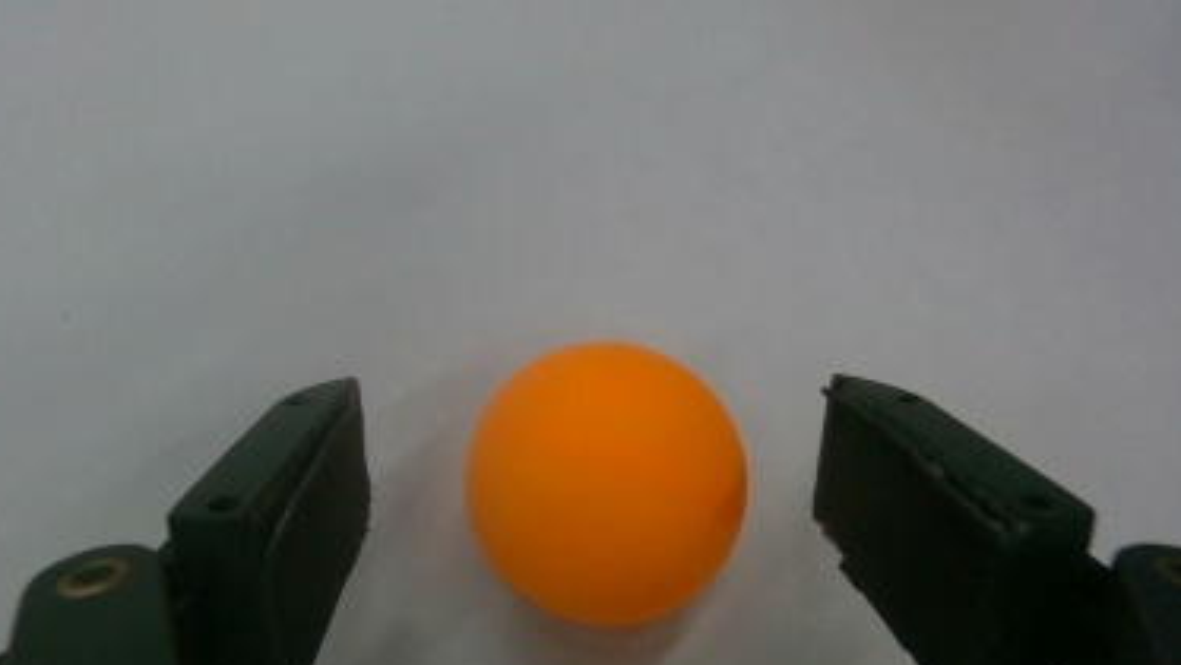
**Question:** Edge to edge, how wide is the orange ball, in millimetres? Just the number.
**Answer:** 37

